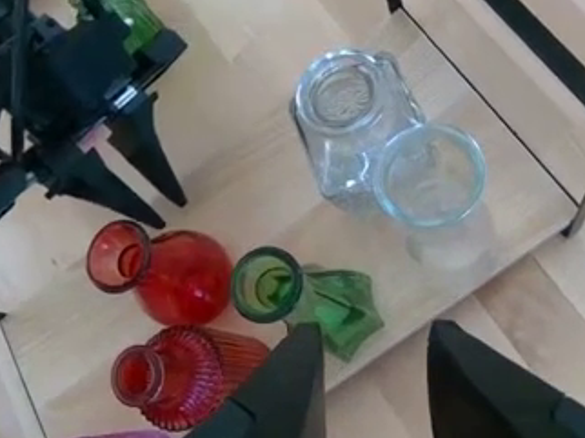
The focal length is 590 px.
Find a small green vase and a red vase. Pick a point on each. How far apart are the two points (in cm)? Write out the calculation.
Small green vase: at (284, 291), depth ≈ 27.5 cm
Red vase: at (175, 268), depth ≈ 31.3 cm
Gap across the image ≈ 6.0 cm
Depth gap = 31.3 − 27.5 = 3.8 cm
Distance = √(gap across the image² + depth gap²) = √(6.0² + 3.8²) = 7.1 cm
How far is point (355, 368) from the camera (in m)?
0.38
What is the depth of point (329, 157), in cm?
30.5
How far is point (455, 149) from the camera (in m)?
0.25
